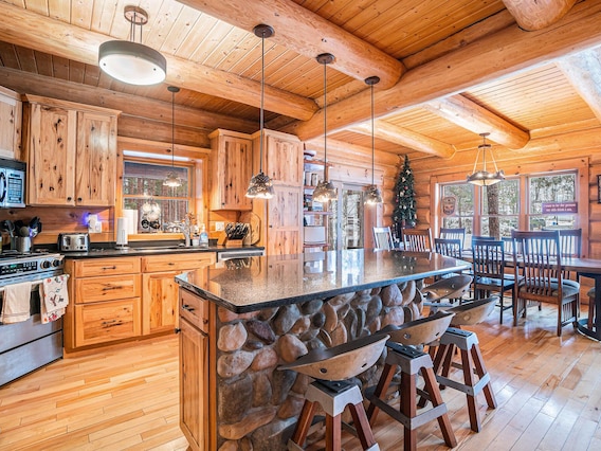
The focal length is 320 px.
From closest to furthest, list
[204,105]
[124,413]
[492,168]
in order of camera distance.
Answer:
[124,413] → [204,105] → [492,168]

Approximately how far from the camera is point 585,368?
2762 millimetres

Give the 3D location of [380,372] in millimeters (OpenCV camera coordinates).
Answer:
(575, 1053, 2299)

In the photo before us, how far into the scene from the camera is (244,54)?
9.82 ft

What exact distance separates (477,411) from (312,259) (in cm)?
151

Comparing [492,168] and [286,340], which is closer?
[286,340]

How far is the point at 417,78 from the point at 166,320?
3.60 meters

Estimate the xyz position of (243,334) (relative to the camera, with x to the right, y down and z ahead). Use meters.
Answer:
(-0.27, 0.52, 1.55)

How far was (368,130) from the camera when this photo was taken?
4872 millimetres

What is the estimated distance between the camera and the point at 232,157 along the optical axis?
444 cm

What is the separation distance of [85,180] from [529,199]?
6.61 meters

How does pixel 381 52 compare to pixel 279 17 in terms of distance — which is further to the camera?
pixel 381 52

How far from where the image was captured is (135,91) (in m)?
3.93

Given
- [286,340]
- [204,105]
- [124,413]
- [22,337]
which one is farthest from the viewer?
[204,105]

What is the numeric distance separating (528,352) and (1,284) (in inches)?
185

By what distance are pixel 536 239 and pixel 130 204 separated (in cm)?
500

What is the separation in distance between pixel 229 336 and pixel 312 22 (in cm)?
222

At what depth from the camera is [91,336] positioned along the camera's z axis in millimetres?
3144

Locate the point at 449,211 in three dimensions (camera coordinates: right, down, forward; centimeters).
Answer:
(303, -29, 649)

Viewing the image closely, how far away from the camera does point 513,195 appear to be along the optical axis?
5.73 meters

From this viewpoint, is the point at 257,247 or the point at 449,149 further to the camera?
the point at 449,149

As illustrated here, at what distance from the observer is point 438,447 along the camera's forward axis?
1841 mm

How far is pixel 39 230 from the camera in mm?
3367
